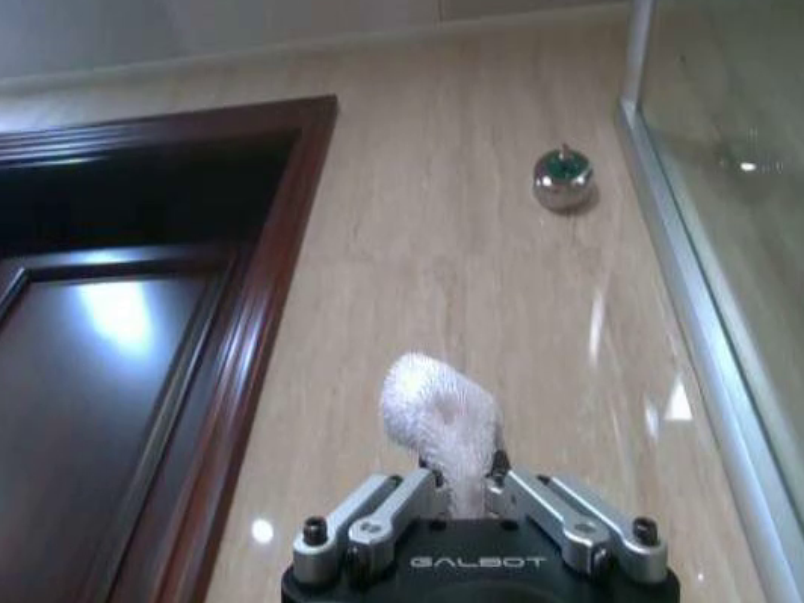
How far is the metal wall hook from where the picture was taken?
Roughly 28.4 inches
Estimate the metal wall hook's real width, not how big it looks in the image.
Roughly 3.5 inches
